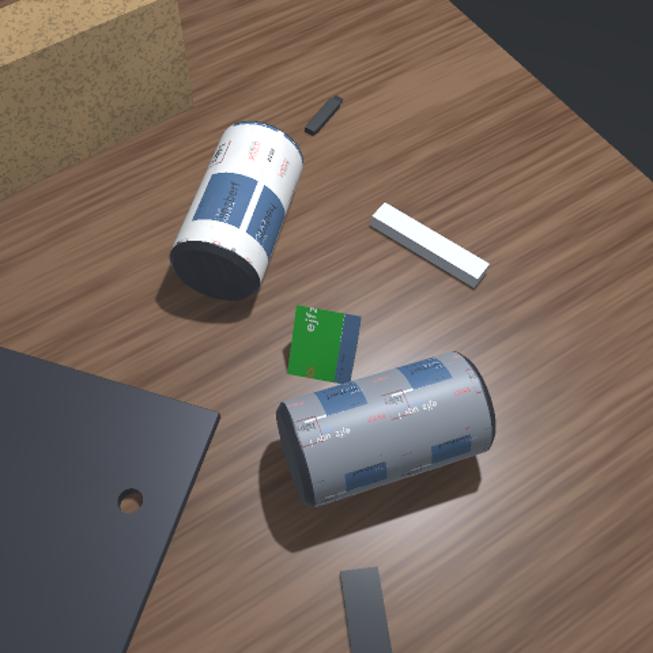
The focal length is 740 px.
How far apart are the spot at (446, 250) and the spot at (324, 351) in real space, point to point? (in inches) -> 5.0 inches.
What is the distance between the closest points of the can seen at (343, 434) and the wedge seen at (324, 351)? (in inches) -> 1.0 inches.
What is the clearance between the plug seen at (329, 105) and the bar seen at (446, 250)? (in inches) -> 3.8 inches.
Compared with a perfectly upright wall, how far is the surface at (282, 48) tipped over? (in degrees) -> 90°.
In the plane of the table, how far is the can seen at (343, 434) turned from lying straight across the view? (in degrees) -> 19°.
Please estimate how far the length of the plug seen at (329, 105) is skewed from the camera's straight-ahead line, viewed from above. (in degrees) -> 29°.
